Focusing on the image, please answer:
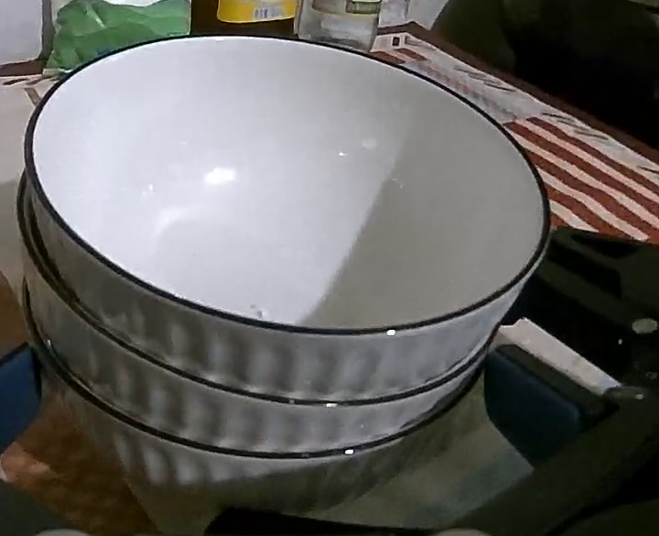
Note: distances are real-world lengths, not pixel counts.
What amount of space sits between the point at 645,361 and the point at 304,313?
0.320 feet

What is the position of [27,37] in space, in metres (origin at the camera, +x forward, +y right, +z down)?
(0.414, -0.205, -0.155)

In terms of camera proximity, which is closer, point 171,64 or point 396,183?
point 171,64

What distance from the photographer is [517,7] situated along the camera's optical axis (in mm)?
591

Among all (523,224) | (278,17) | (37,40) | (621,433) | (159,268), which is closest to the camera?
(621,433)

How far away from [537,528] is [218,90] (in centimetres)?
15.6

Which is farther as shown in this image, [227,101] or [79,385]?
[227,101]

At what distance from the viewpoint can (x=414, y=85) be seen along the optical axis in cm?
19.0

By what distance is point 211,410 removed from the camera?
119mm

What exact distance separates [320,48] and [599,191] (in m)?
0.28

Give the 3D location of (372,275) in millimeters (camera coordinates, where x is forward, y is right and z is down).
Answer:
(201, 13, 2)

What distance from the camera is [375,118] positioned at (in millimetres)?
198

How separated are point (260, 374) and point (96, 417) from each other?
0.131 feet

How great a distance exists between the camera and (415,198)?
0.20 meters

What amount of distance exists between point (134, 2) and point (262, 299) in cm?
28.9

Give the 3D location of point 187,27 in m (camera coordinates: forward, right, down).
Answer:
(0.436, -0.095, -0.162)

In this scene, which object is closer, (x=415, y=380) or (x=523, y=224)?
(x=415, y=380)

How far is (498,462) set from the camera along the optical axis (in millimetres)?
216

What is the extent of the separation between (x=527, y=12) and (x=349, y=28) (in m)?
0.19

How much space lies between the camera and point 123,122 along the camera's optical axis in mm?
172

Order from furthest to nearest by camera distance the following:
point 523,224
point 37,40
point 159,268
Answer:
1. point 37,40
2. point 159,268
3. point 523,224

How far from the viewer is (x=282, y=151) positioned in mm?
201

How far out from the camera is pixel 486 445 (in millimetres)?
222
